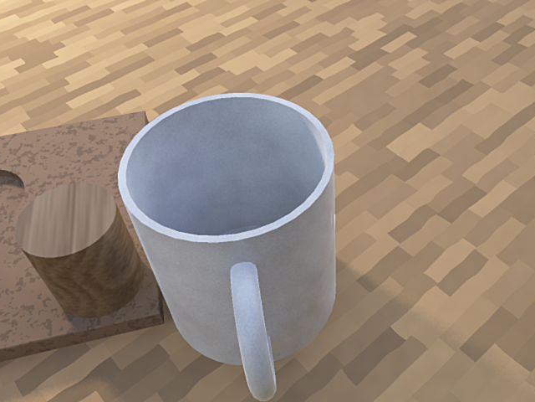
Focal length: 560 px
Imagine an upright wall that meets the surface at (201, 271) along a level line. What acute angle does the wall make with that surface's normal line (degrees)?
90°.
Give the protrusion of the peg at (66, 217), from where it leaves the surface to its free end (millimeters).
49 mm.
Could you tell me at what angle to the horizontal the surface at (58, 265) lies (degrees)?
90°.
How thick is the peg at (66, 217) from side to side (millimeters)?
44 mm.
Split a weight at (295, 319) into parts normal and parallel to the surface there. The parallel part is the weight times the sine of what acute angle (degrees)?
90°.
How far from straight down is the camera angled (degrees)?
43°.
